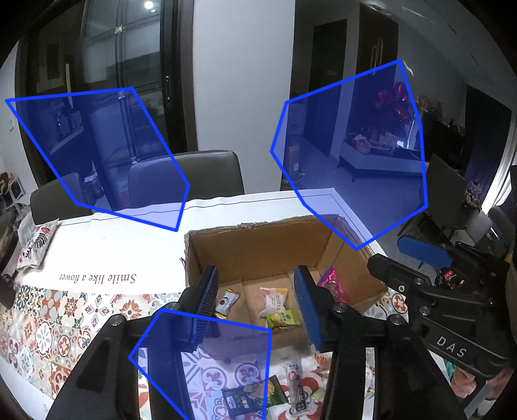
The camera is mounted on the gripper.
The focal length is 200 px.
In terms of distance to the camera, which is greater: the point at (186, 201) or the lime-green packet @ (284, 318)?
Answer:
the point at (186, 201)
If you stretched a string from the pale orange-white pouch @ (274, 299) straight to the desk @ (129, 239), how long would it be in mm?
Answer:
384mm
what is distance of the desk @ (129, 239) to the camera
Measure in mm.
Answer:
436mm
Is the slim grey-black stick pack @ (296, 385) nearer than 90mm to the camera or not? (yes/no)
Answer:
no
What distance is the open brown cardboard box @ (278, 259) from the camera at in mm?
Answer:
334mm
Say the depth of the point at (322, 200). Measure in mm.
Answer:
585mm
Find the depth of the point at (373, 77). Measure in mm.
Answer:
1561mm
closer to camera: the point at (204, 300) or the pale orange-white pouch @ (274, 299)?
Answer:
the point at (204, 300)
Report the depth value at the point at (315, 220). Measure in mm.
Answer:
288mm
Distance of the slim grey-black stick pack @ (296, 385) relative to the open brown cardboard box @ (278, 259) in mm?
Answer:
215mm
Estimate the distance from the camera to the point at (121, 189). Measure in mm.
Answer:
1358mm
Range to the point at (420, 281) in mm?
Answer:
83mm
